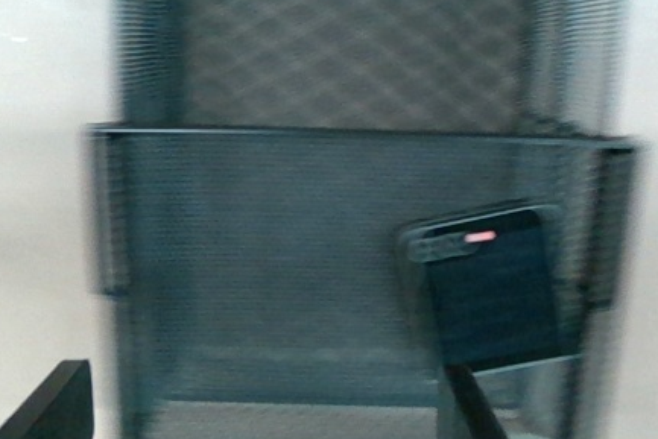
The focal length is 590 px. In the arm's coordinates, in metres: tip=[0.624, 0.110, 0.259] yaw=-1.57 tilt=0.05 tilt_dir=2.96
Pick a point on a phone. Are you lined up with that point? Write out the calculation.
Phone: pixel (479, 268)
Spot straight below the gripper: (293, 191)
Gap right in the picture ≈ 0.095 m
Gap up in the picture ≈ -0.013 m
Picture right, in the arm's axes = (cos(yaw), sin(yaw)) = (cos(-1.57), sin(-1.57)) = (0.001, -1.000)
Picture up, in the arm's axes = (-sin(yaw), cos(yaw)) = (1.000, 0.001)
Move = gap right × picture right + gap up × picture up = 0.095 × (0.001, -1.000) + (-0.013) × (1.000, 0.001) = (-0.013, -0.095) m
Goal = tip + move = (0.624, 0.110) + (-0.013, -0.095) = (0.611, 0.015) m
Distance to move = √((-0.013)² + (-0.095)²) = 0.096 m
Lined up (within 0.02 m)? 0.096 ≥ 0.02, so no
